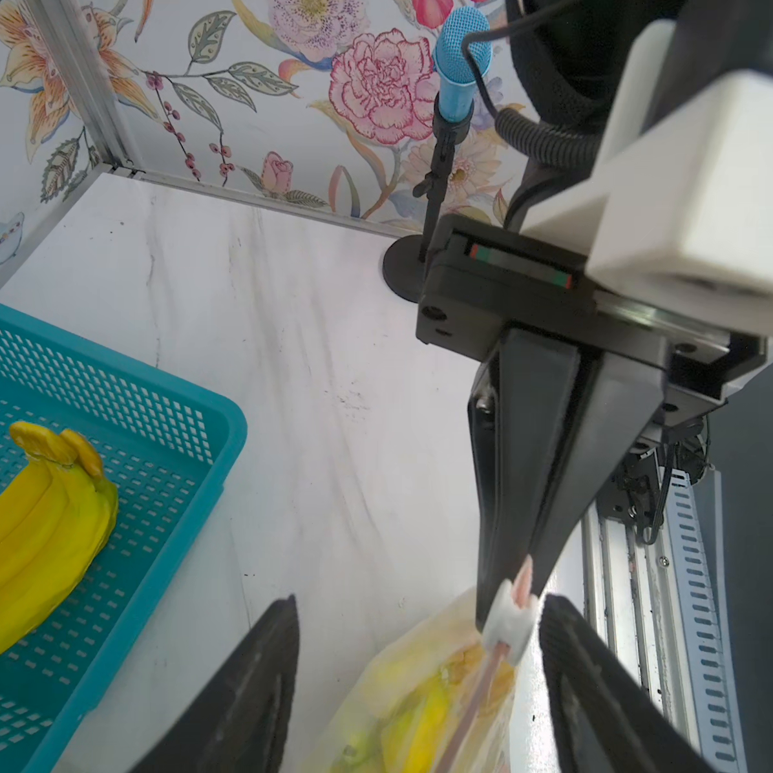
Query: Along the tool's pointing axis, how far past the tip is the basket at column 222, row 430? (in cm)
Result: 25.0
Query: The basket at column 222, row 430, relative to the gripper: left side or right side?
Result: left
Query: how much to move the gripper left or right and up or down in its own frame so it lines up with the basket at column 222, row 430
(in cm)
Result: left 17.0, down 11.8
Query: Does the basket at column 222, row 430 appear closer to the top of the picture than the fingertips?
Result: yes
